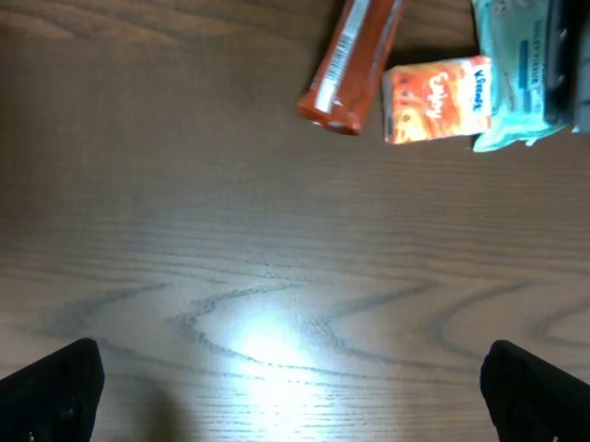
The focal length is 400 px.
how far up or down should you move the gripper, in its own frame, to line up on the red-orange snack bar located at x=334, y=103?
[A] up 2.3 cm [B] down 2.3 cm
A
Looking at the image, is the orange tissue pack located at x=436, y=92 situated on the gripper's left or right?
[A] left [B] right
B
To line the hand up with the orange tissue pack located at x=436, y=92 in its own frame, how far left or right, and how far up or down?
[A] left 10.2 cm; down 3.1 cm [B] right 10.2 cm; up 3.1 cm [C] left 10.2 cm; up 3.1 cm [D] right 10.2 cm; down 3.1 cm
B
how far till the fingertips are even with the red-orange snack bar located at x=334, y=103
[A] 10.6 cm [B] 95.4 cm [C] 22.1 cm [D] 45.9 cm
C
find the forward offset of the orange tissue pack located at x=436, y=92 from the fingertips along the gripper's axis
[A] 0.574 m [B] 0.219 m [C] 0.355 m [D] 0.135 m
B
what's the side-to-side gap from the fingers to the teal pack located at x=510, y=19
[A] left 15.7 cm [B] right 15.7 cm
B
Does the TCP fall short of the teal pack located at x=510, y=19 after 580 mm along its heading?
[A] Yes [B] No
B
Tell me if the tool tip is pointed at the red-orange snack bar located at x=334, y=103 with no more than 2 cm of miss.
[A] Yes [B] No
B
